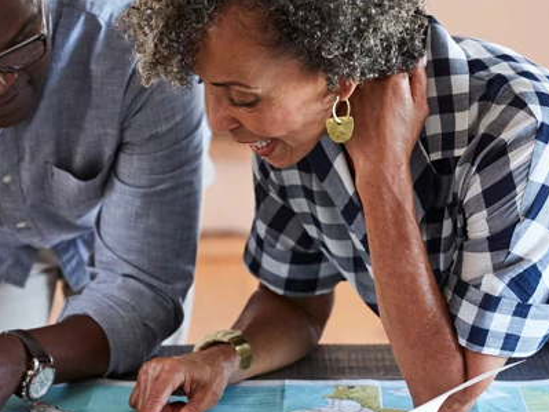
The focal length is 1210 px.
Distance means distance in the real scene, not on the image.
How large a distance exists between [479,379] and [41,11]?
68 centimetres

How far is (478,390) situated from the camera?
136 cm

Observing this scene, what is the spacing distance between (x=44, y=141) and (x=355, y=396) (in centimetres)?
58

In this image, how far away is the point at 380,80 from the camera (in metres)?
1.37

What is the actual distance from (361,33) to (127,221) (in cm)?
54

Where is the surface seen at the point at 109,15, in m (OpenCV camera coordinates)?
(-0.23, -0.26, 1.66)

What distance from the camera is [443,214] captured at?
4.76 feet

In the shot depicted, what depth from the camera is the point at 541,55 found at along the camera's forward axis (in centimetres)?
349

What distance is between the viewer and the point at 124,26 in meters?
1.42

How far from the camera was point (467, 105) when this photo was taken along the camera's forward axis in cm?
137

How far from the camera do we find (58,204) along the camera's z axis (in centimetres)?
181

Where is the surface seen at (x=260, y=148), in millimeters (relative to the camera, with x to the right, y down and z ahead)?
(-16, -66, 1395)

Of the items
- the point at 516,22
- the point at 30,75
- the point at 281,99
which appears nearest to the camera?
the point at 281,99

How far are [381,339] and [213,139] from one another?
38.7 inches

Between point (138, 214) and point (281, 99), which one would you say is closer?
point (281, 99)

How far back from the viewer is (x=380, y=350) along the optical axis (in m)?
1.61

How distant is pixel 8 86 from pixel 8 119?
0.10 metres

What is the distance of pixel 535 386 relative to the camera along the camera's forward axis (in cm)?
148

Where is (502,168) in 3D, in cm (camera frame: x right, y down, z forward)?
(24, -4, 130)

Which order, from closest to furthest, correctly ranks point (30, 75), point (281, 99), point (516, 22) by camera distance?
point (281, 99), point (30, 75), point (516, 22)

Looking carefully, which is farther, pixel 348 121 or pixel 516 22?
pixel 516 22

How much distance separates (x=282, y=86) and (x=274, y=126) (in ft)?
0.19

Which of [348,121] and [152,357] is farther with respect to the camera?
[152,357]
